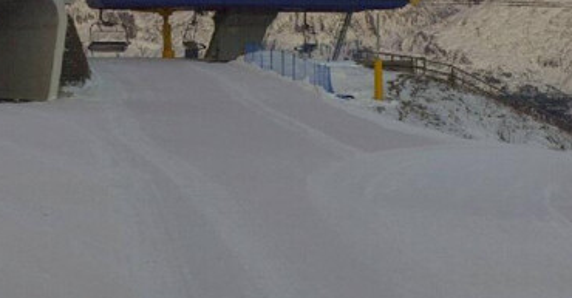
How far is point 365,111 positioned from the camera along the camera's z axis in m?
37.5

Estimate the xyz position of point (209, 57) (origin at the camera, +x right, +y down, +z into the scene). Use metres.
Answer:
(-3.85, -4.59, 63.44)

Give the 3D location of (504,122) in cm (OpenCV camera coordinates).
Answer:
(939, -113, 5427)

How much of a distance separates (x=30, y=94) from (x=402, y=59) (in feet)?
80.4

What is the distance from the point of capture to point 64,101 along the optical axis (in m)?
37.9

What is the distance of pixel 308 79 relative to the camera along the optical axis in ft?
150

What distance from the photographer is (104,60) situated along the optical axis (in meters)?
58.8

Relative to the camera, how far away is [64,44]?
1538 inches

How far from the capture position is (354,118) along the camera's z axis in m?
35.3

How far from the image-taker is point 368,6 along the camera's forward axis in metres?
60.7

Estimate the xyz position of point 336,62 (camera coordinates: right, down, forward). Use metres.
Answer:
(2.05, -3.54, 51.60)

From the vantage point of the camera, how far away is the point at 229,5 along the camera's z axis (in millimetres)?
60721

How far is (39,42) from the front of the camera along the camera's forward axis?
40.4m
